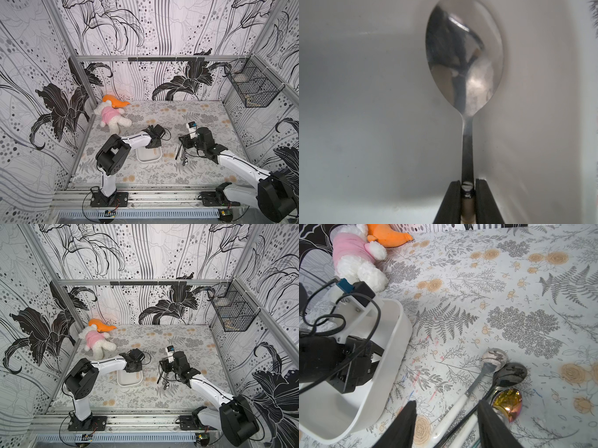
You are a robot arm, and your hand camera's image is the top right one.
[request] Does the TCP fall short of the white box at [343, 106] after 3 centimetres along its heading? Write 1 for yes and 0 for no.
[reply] 0
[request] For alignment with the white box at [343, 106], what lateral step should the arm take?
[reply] left by 2.8 inches
